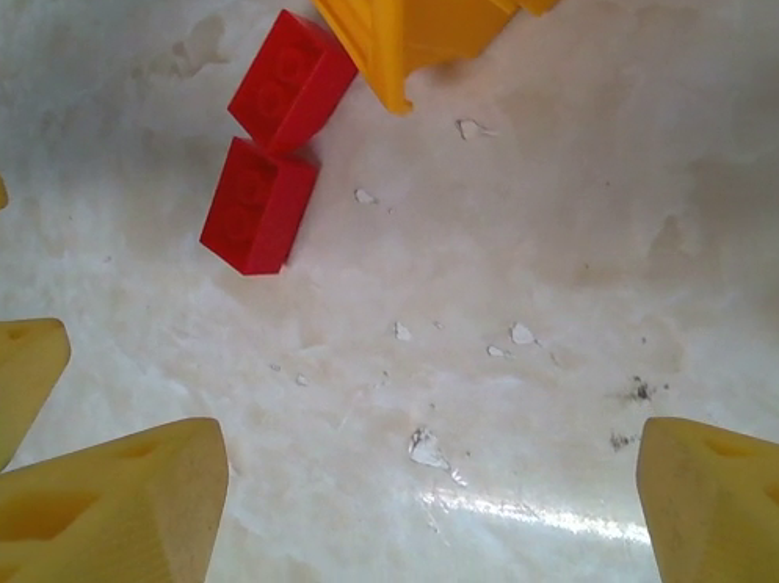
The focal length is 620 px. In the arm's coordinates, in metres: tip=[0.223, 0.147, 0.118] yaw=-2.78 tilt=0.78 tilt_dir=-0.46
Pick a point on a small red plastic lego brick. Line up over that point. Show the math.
Small red plastic lego brick: pixel (300, 74)
Spot straight below the gripper: (632, 358)
Offset right in the image ≈ -0.114 m
Offset up in the image ≈ 0.101 m
Image right, in the arm's axes = (cos(yaw), sin(yaw)) = (cos(-2.78), sin(-2.78)) = (-0.935, -0.354)
Image up, in the arm's axes = (-sin(yaw), cos(yaw)) = (0.354, -0.935)
Move = offset right × image right + offset up × image up = -0.114 × (-0.935, -0.354) + 0.101 × (0.354, -0.935) = (0.142, -0.054) m
Target = tip + move = (0.223, 0.147) + (0.142, -0.054) = (0.365, 0.093) m
Length of the move = √(0.142² + (-0.054)²) = 0.152 m
Lined up before moving (within 0.02 m)? 0.152 ≥ 0.02, so no
